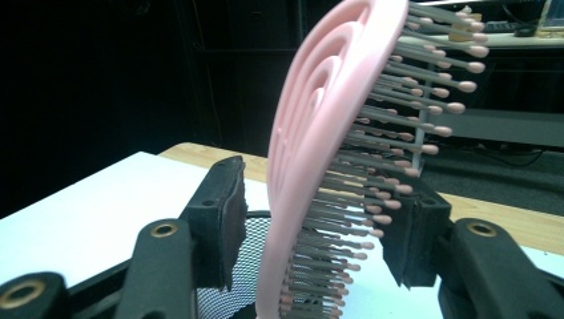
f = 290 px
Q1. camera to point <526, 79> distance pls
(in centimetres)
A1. 129.0 centimetres

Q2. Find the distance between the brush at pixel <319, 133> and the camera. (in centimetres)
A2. 6.0 centimetres

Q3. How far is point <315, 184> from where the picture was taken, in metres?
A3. 0.062 metres

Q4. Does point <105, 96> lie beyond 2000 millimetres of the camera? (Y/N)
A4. N

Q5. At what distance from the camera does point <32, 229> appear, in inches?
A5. 14.2 inches

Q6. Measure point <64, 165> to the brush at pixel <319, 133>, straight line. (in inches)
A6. 49.1 inches

